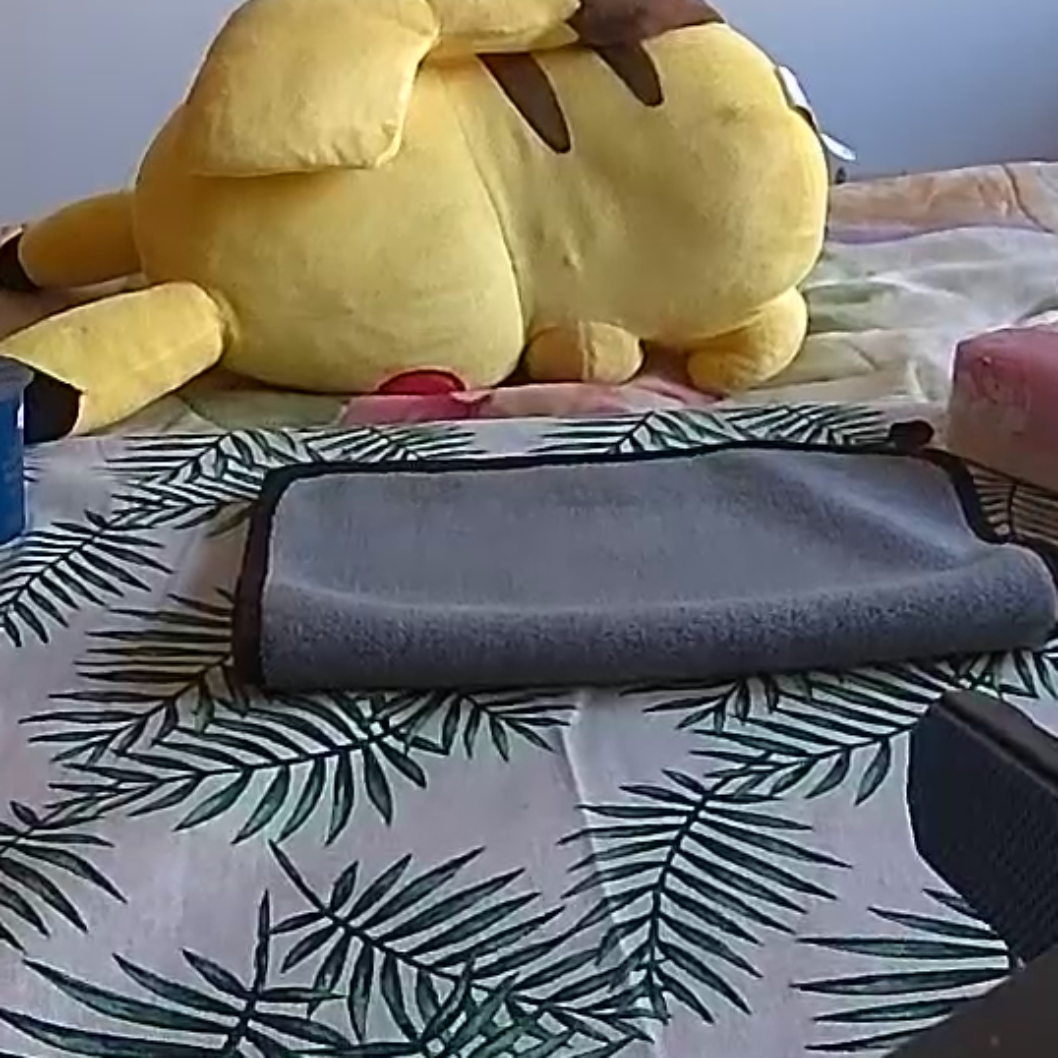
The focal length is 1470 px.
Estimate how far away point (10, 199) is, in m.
1.697
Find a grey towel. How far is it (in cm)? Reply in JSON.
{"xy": [724, 563], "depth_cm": 50.2}
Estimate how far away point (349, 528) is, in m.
0.534
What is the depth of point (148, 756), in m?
0.412
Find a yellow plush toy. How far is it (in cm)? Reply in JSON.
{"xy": [461, 181], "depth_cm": 72.4}
